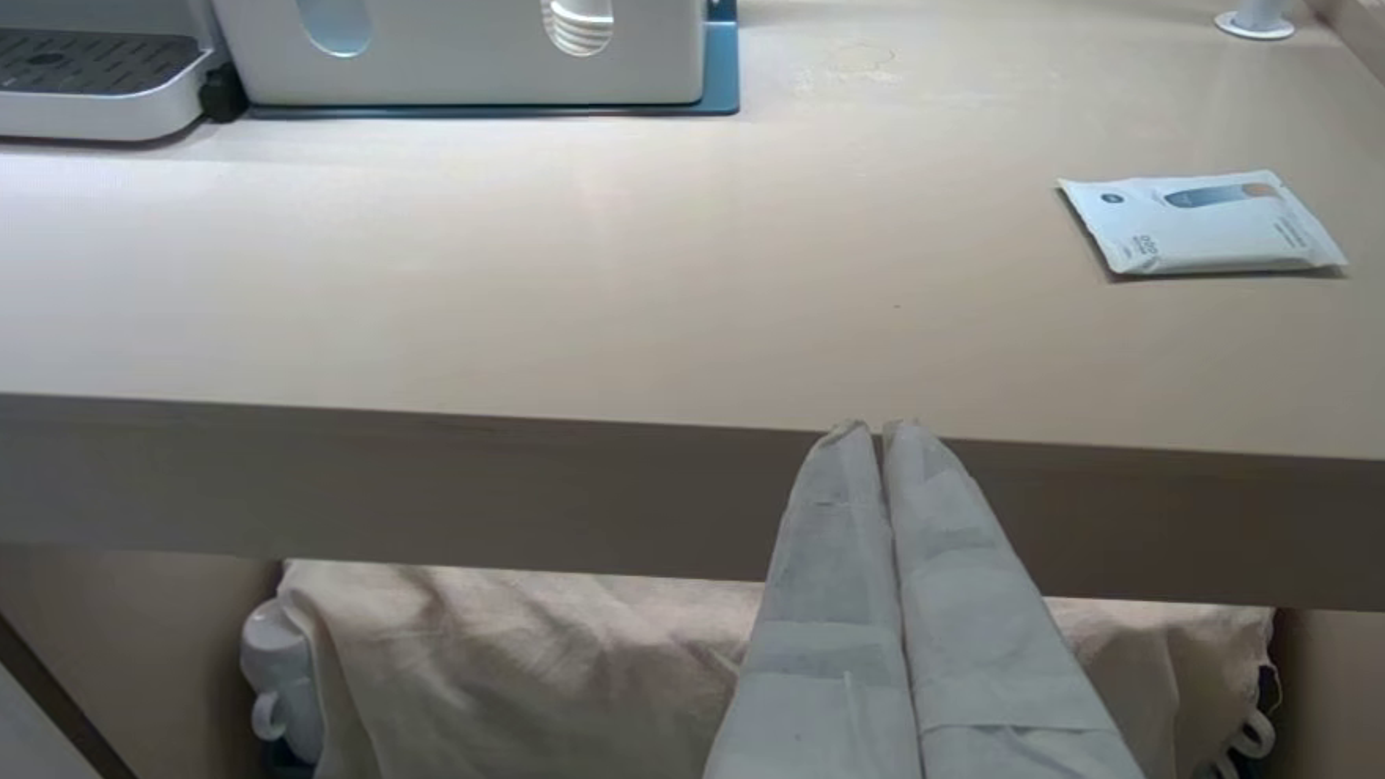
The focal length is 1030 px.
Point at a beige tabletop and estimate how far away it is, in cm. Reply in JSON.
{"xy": [570, 298], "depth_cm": 48.1}
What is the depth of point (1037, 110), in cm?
64.3
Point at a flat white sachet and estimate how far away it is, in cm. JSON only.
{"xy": [1200, 222], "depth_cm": 53.3}
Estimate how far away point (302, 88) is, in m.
0.609
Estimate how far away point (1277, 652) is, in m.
0.779
